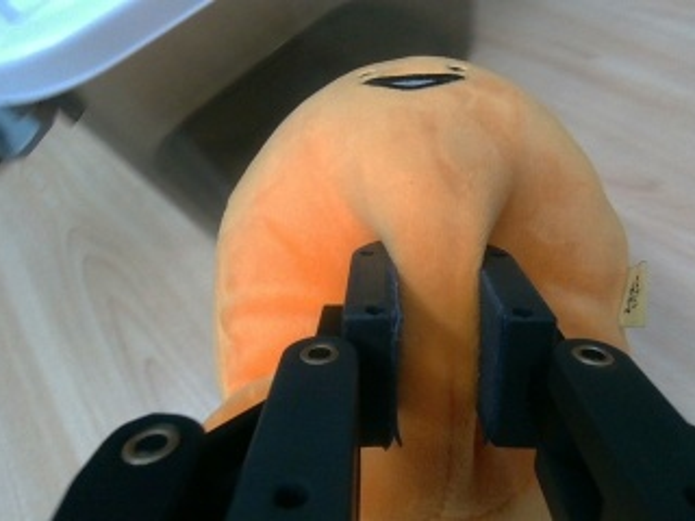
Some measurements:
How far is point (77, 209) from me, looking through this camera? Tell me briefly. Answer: I'd say 30.7 cm.
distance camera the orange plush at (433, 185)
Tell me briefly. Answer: That's 10.0 cm.
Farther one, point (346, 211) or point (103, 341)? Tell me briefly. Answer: The more distant is point (103, 341).
